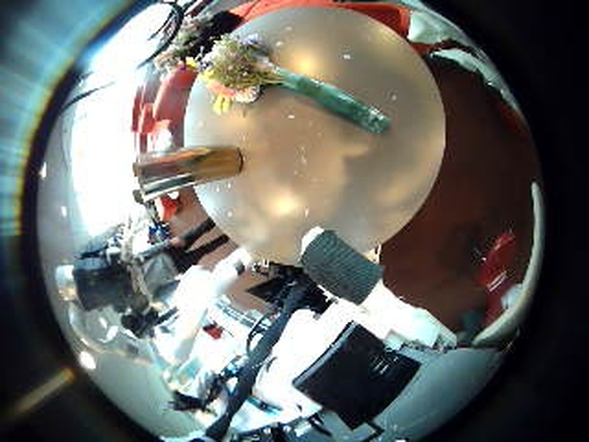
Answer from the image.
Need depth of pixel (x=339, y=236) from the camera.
34.3 centimetres

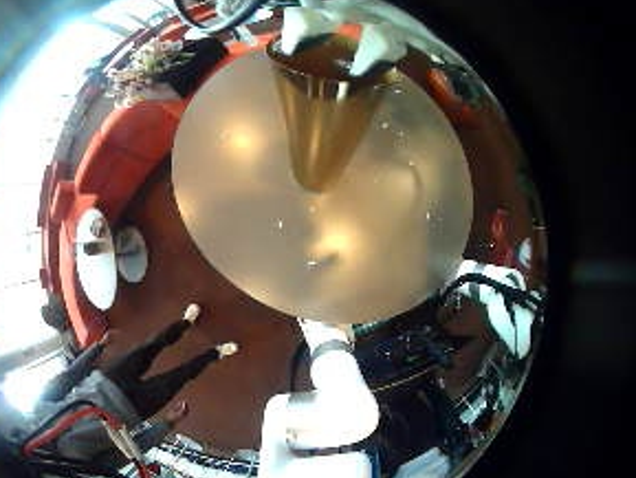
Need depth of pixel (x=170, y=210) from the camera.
104.4 centimetres

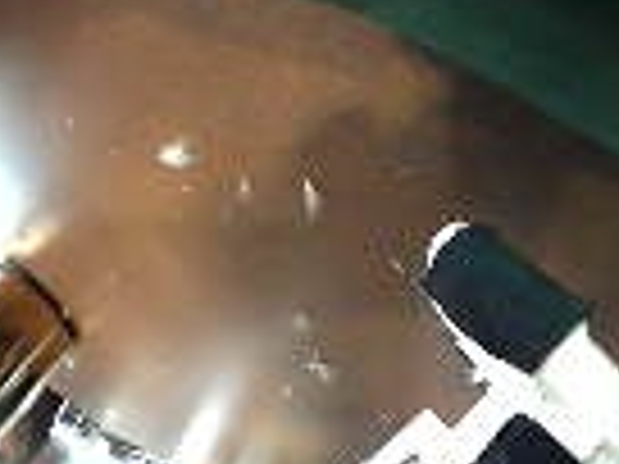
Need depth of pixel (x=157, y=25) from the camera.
8.2 centimetres

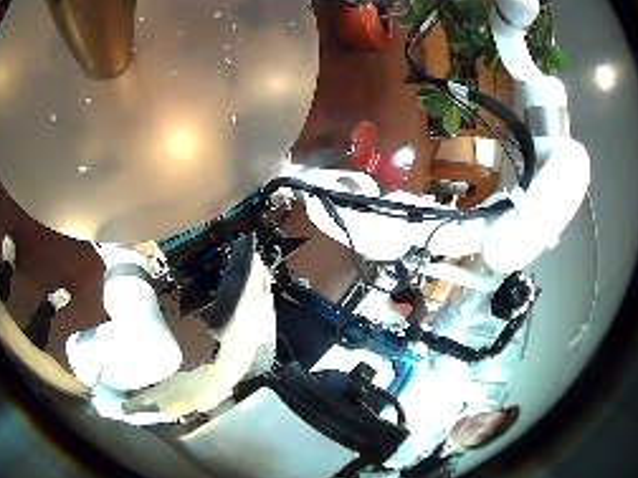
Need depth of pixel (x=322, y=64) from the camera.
120.6 centimetres

